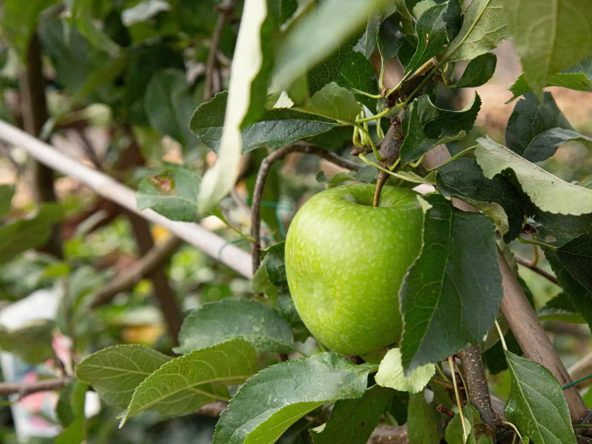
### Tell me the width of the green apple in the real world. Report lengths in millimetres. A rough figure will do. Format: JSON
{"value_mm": 78}

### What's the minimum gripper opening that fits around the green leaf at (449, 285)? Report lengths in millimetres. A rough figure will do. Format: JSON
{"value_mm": 40}

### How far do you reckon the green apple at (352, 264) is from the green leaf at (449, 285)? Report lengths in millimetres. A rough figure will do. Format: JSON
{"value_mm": 52}

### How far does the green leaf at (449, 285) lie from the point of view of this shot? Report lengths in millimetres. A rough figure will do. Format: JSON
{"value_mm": 322}

